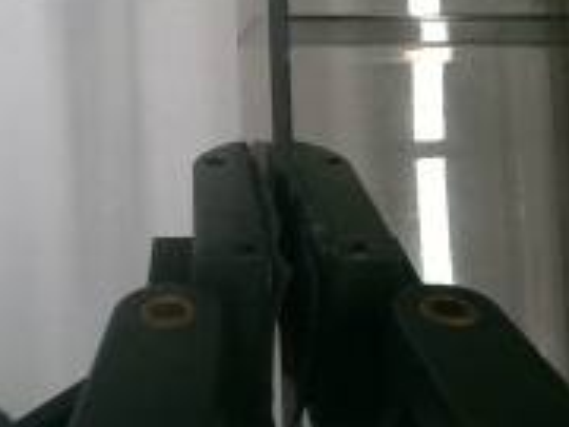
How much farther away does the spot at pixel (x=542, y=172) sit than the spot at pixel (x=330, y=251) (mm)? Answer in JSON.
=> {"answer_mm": 93}
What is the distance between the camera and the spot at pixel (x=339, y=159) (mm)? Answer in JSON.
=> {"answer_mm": 99}
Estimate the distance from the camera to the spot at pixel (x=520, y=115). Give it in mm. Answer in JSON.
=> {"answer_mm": 167}
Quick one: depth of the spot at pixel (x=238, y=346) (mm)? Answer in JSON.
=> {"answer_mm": 75}
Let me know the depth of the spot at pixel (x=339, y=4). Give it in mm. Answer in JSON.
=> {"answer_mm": 156}
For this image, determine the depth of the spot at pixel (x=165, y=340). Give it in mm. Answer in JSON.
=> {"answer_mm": 64}
